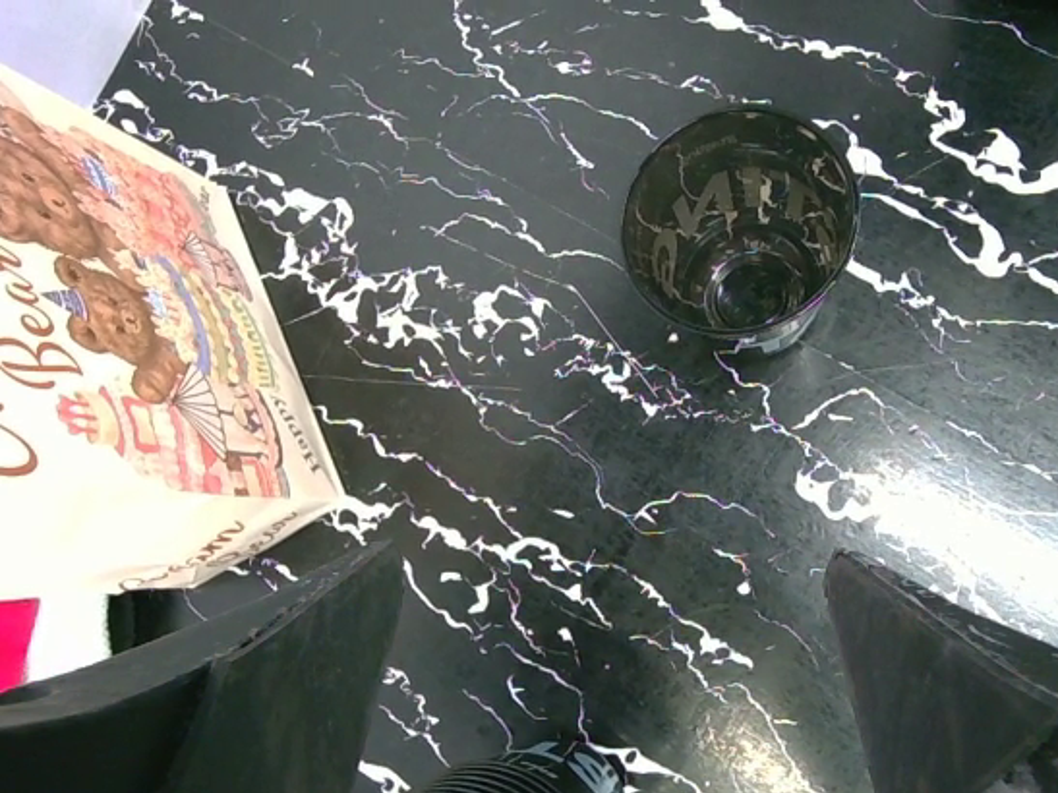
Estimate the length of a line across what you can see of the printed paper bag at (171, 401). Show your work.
Real span ≈ 22.8 cm
Opposite edges: (171, 159), (171, 585)
Apparent span = 585 - 159 = 426 px
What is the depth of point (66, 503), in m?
0.26
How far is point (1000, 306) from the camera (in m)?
0.34
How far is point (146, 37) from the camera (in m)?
0.47
